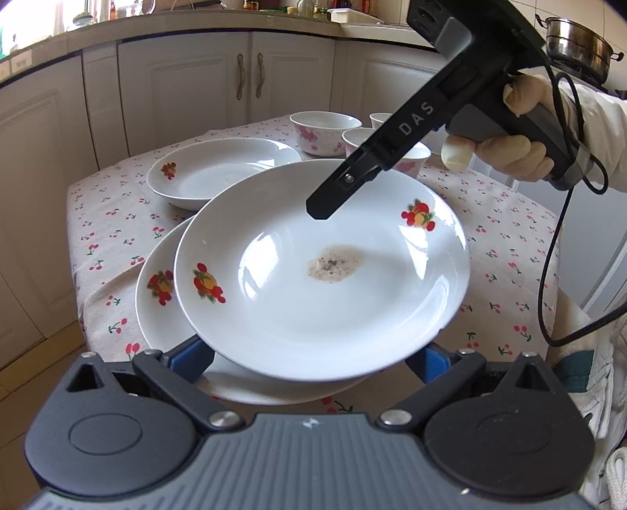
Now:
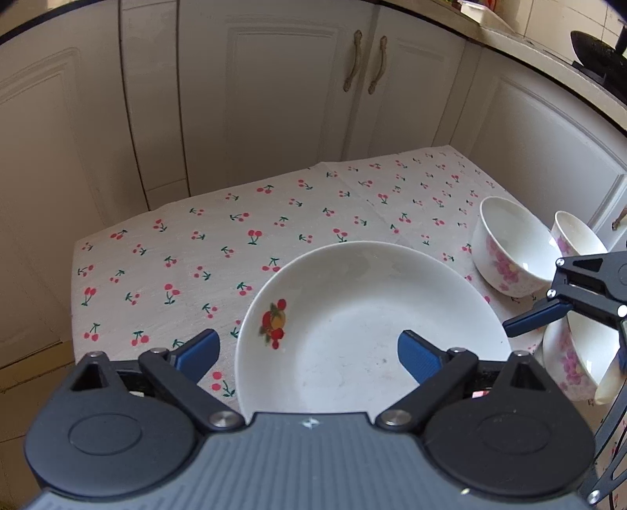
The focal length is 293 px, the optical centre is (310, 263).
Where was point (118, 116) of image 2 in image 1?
[85, 136]
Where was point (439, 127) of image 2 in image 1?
hidden
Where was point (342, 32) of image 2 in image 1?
[227, 58]
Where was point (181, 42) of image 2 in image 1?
[122, 83]
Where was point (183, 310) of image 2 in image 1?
[130, 187]
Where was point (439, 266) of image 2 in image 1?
[259, 140]
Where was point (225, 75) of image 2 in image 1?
[152, 101]
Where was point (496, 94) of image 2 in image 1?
[365, 73]
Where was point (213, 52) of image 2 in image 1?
[142, 87]
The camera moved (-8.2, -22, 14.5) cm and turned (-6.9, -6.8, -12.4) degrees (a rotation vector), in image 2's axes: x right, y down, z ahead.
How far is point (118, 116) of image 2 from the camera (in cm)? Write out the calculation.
Same point in image 1: (85, 136)
Lens distortion: too large to triangulate
Estimated depth ≈ 33.6 cm
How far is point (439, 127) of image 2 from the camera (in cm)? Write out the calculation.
Same point in image 1: hidden, so can't triangulate
Estimated depth ≈ 79.8 cm
